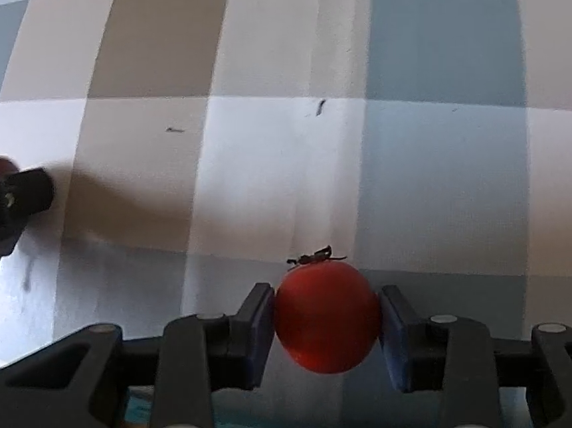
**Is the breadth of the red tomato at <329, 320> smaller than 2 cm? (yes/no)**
No

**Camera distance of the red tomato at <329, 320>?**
12.7 cm

